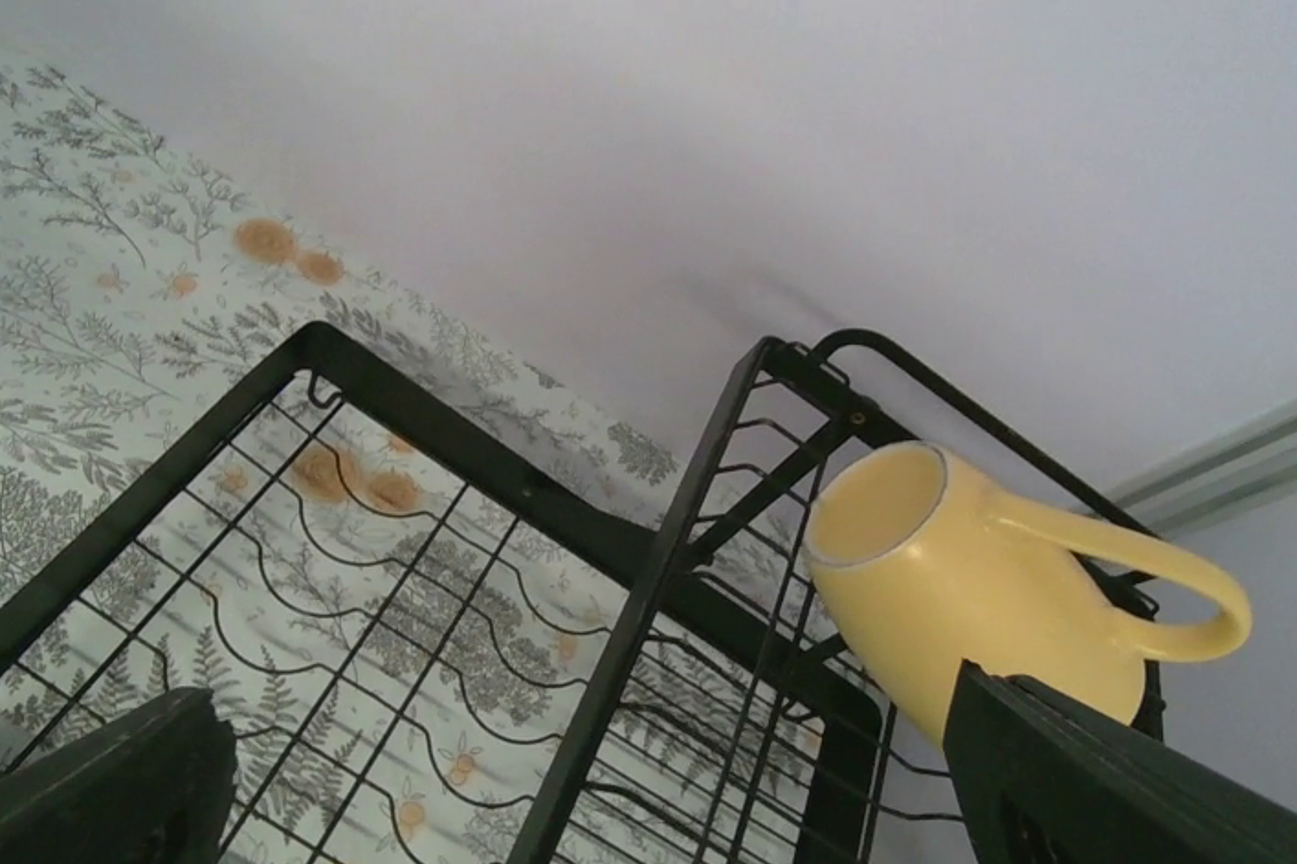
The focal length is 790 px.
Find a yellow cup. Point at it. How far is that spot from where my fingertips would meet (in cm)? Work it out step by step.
Where the fingertips would meet: at (606, 727), depth ~ 9.5 cm
Yellow cup: at (956, 587), depth ~ 23.7 cm
Forward = object depth - fingertip depth = 23.7 - 9.5 = 14.2 cm
Right of the fingertips ~ 10.9 cm
Down from the fingertips ~ 0.9 cm
Straight-line distance = sqrt(forward**2 + right**2 + down**2) = sqrt(14.2**2 + 10.9**2 + 0.9**2) = 17.9 cm
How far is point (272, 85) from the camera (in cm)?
48.3
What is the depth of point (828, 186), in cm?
40.2
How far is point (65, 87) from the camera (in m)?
0.531
